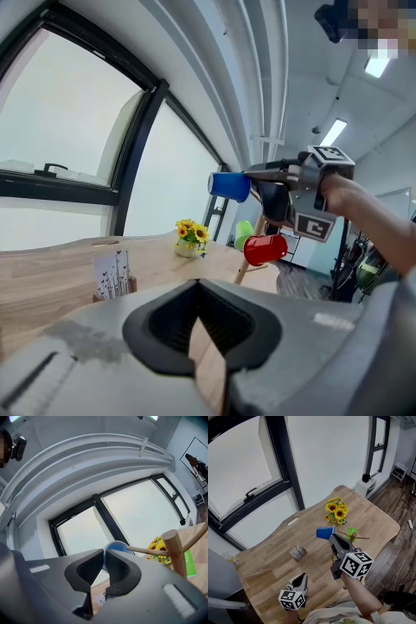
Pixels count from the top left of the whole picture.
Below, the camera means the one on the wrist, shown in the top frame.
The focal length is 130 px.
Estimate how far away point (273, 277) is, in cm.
59.1
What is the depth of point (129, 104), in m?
0.655
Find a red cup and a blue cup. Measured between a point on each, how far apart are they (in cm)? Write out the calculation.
Red cup: at (265, 249), depth ~ 24.3 cm
Blue cup: at (229, 186), depth ~ 26.2 cm
Gap in the image plane ~ 14.8 cm
Depth gap = 26.2 - 24.3 = 1.9 cm
Straight-line distance = sqrt(gap in the image plane**2 + depth gap**2) = sqrt(14.8**2 + 1.9**2) = 14.9 cm
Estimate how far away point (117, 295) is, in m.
0.223
